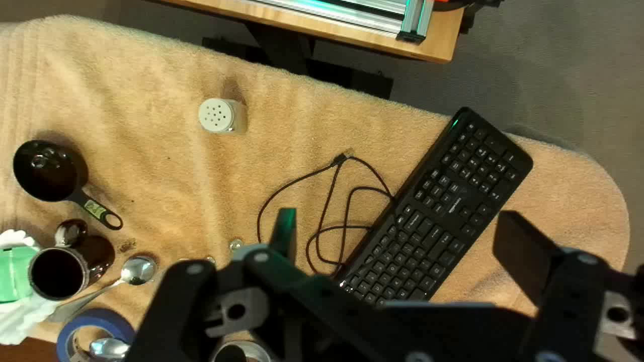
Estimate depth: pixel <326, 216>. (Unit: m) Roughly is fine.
About 0.56 m.
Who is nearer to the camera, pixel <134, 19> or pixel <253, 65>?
Closer: pixel <253, 65>
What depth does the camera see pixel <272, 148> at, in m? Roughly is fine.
That's 0.55 m.
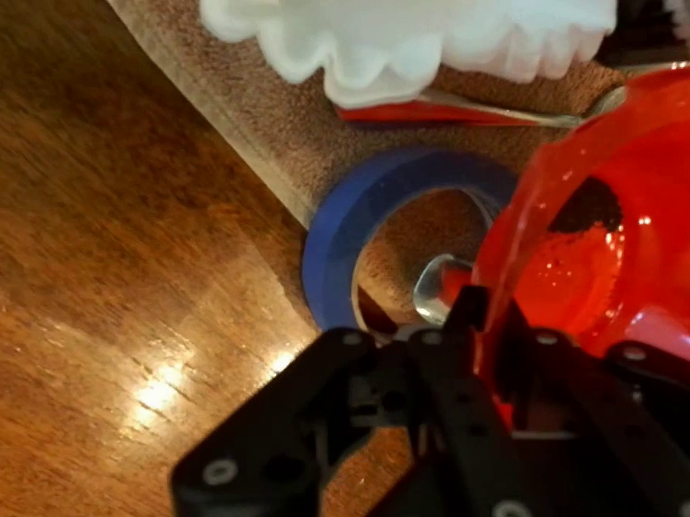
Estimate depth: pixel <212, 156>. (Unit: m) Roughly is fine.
About 0.20 m.
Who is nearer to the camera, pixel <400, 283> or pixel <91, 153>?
Closer: pixel <91, 153>
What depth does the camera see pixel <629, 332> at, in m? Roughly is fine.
That's 0.21 m.
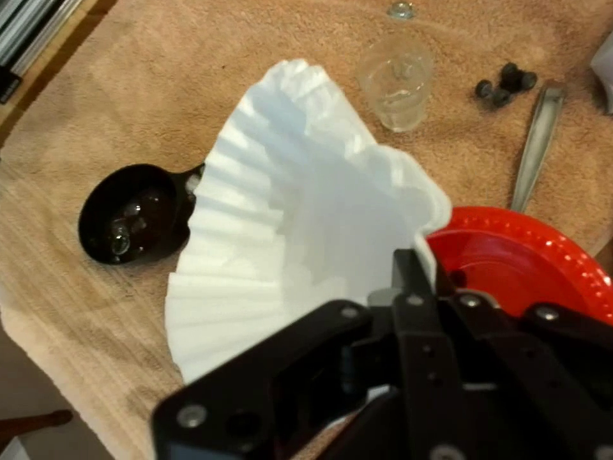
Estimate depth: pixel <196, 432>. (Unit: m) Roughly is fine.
About 0.08 m.
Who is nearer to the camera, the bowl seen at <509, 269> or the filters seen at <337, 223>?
Closer: the filters
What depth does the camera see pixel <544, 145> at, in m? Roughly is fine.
That's 0.33 m.
